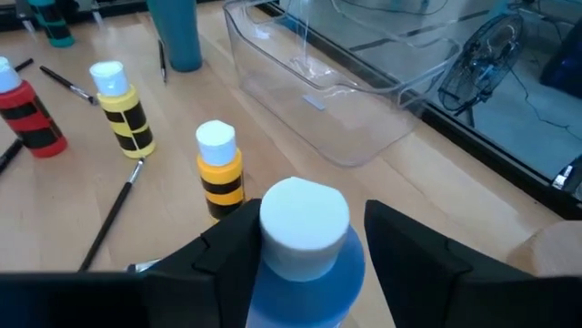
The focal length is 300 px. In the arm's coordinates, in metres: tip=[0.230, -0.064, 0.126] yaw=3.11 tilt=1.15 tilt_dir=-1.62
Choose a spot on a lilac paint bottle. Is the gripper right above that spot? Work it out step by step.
Lilac paint bottle: pixel (305, 264)
Where the gripper would land: (318, 211)
Offset right in the picture: about -0.006 m
Offset up in the picture: about -0.024 m
Picture right, in the arm's axes = (cos(yaw), sin(yaw)) = (cos(3.11), sin(3.11)) = (-1.000, 0.032)
Picture up, in the arm's axes = (-sin(yaw), cos(yaw)) = (-0.032, -1.000)
Move = offset right * picture right + offset up * picture up = -0.006 * (-1.000, 0.032) + (-0.024) * (-0.032, -1.000) = (0.007, 0.024) m
New position = tip + move = (0.230, -0.064) + (0.007, 0.024) = (0.237, -0.040) m
Length of the move = sqrt(0.007^2 + 0.024^2) = 0.025 m
Lined up (within 0.02 m)? 0.025 >= 0.02, so no
